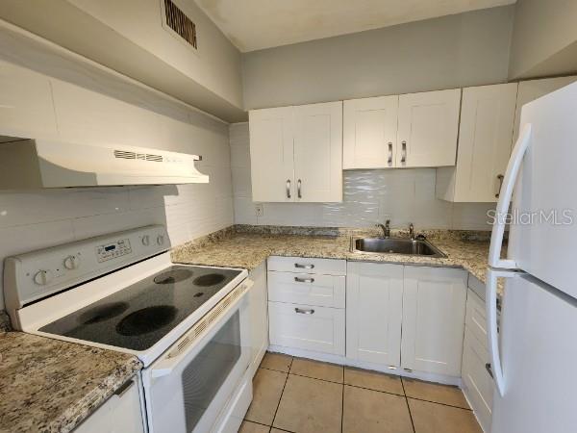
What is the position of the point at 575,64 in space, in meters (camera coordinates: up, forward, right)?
(0.86, 1.39, 1.62)

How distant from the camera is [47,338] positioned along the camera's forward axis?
0.89 meters

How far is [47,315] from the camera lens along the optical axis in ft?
3.26

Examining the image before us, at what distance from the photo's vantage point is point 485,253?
1.66 meters

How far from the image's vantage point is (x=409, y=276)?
164 centimetres

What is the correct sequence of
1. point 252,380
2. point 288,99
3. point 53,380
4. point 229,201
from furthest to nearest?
point 229,201 > point 288,99 > point 252,380 > point 53,380

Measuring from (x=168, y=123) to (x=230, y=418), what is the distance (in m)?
1.81

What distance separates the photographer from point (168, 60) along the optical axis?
49.1 inches

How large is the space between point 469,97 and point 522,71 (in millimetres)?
294

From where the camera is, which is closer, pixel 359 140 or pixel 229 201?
pixel 359 140

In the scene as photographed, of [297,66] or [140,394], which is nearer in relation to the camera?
[140,394]

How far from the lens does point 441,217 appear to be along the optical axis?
206 centimetres

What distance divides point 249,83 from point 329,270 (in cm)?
169

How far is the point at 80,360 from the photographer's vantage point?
0.77 m

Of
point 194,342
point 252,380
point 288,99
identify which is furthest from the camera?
point 288,99

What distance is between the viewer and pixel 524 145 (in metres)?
0.69

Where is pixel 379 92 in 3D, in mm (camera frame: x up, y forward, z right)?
(955, 1907, 702)

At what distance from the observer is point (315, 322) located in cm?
188

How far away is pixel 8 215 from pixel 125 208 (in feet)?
1.59

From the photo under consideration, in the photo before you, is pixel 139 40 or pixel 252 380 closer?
pixel 139 40

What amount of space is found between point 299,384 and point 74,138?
196 cm

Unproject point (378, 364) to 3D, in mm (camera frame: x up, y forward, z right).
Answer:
(-1075, 1797, 655)

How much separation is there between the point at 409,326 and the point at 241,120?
2205 mm
